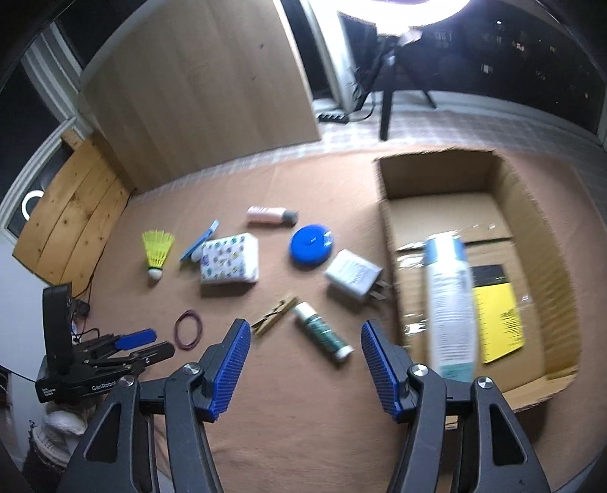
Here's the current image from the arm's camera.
Prompt: Find the real distance, not the image one, between the spot at pixel column 192, row 272 and the spot at pixel column 444, row 238. (in millimetres)
Response: 328

Prompt: Estimate depth: the spot at pixel column 326, row 286. (in millimetres)
Response: 246

Prompt: How far away does the spot at pixel column 147, row 411 sit from the point where this was shot? (in millimetres)
Response: 54

Prompt: In three-dimensional space, how far apart are the spot at pixel column 281, row 182 and the spot at pixel column 147, row 411? (in millimetres)
Response: 348

Prompt: I want to know how far the spot at pixel column 178, row 109 is from the camera. (in millimetres)
Response: 353

Prompt: i need the depth for the spot at pixel column 192, row 272
(in millimetres)
Response: 320

